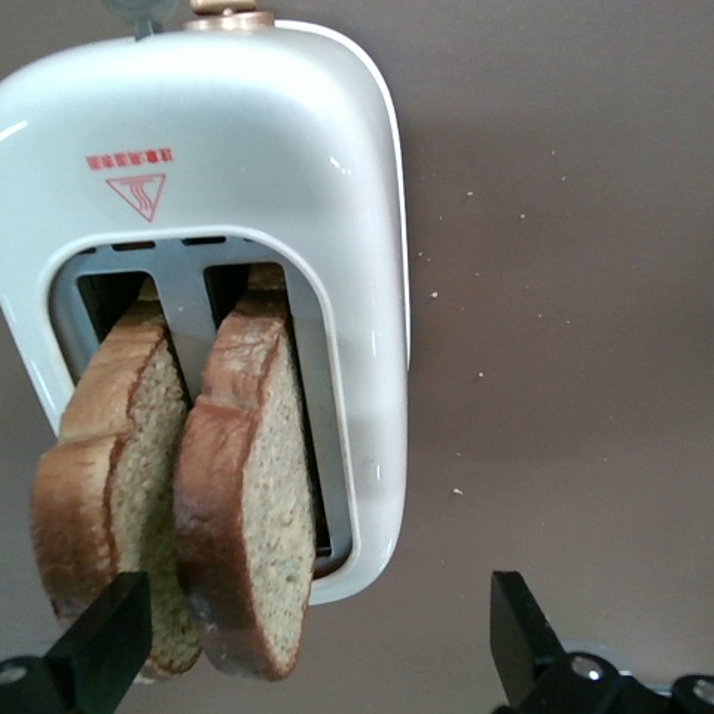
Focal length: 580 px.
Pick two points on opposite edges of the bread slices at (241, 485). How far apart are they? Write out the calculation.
Actual size ≈ 10.9 cm
Opposite edges: (230, 313), (254, 676)
Size in the image = √((254 − 230)² + (676 − 313)²) = 364 px
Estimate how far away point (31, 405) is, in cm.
40.7
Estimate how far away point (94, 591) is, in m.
0.145
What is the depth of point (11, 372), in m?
0.394
